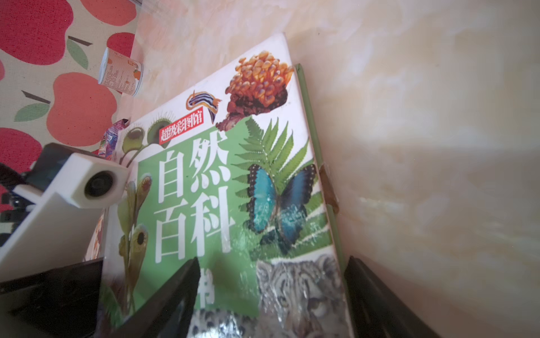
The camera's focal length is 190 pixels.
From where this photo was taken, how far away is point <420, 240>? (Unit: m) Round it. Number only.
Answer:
0.08
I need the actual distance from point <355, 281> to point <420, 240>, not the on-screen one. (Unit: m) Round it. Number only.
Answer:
0.03
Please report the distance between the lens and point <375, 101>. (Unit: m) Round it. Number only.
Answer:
0.10
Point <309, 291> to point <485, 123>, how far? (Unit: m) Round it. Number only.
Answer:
0.09
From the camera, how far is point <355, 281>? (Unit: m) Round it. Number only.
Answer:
0.08
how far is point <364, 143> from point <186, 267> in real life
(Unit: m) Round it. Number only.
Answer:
0.11
